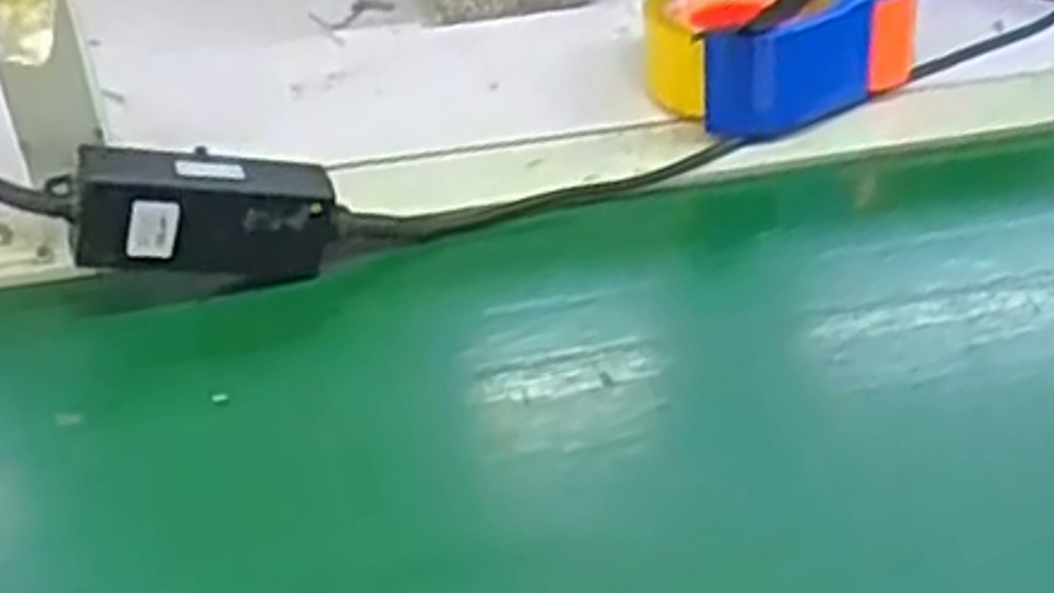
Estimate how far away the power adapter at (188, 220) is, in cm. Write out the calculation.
Opposite edges: (75, 205), (335, 222)
Physical size ≈ 12.3 cm
Size in the image = √((335 - 75)² + (222 - 205)²) = 261 px
Focal length ≈ 1370 px
Distance = focal length · physical size / size in the image = 1370 · 12.3 / 261 = 64.6 cm
